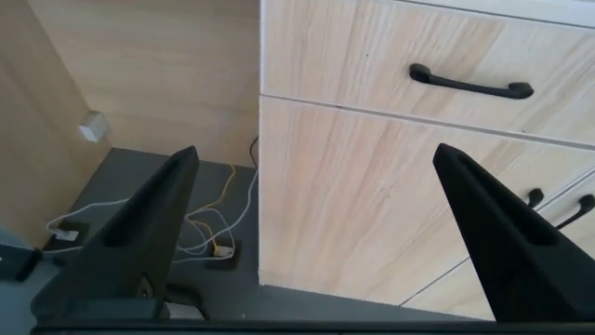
The camera's distance to the black drawer handle seen at column 469, row 84 comes out to 32.5 centimetres.
The distance separating the black drawer handle seen at column 469, row 84 and the surface at column 187, row 64 is roughly 84.8 centimetres.
Measured point to point, the surface at column 56, row 225 and the surface at column 198, row 226 are 49.7 centimetres apart.
The surface at column 544, row 19 lies at a distance from the surface at column 138, row 122 of about 122.4 centimetres.
The z-distance from the camera to the surface at column 187, row 64 is 94.5 centimetres.
In camera coordinates, the surface at column 56, row 225 has a depth of 108.4 centimetres.
Between the surface at column 198, row 226 and the surface at column 544, row 19, the more distant from the lens is the surface at column 198, row 226.
The camera sees the surface at column 138, row 122 at a depth of 116.8 centimetres.
